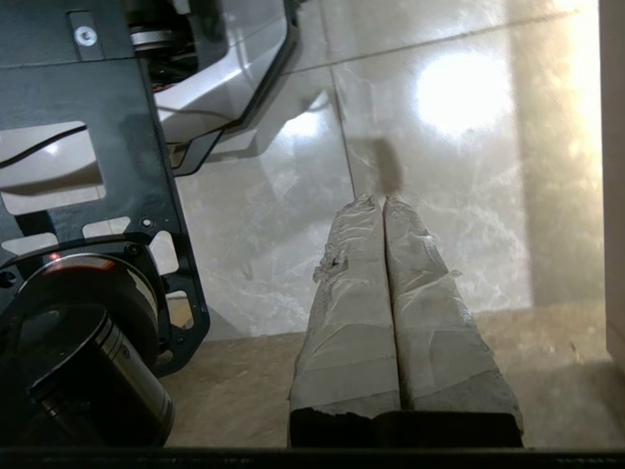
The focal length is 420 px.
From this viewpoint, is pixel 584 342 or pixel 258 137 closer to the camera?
pixel 584 342

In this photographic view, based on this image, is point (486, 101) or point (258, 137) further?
point (258, 137)

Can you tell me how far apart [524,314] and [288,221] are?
55.0 cm

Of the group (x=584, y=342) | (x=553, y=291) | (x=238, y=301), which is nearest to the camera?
(x=584, y=342)

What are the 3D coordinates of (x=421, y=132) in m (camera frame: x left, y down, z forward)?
(-0.221, -0.206, 0.836)

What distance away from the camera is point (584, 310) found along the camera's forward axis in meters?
0.824

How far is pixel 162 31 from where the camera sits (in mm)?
670

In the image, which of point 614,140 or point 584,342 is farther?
point 584,342

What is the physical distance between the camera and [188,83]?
648mm

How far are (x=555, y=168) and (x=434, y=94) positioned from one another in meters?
0.280

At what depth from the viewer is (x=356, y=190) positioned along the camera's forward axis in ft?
2.948

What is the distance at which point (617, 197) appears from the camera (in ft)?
1.809

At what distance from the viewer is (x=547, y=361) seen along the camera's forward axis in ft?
2.314

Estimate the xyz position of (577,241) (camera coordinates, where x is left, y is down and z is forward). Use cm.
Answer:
(-54.8, 1.4, 82.9)

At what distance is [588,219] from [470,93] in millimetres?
353

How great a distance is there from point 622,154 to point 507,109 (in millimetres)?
303

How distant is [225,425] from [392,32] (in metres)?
0.791

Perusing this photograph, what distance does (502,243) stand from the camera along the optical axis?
2.833 ft

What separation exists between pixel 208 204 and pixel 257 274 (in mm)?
198

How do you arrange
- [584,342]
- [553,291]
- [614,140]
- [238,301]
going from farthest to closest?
[238,301] > [553,291] > [584,342] > [614,140]

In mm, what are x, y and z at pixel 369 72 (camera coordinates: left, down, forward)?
(-113, -319, 825)

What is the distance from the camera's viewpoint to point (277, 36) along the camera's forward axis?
1.975 feet

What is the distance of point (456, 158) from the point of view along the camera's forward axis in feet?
2.740
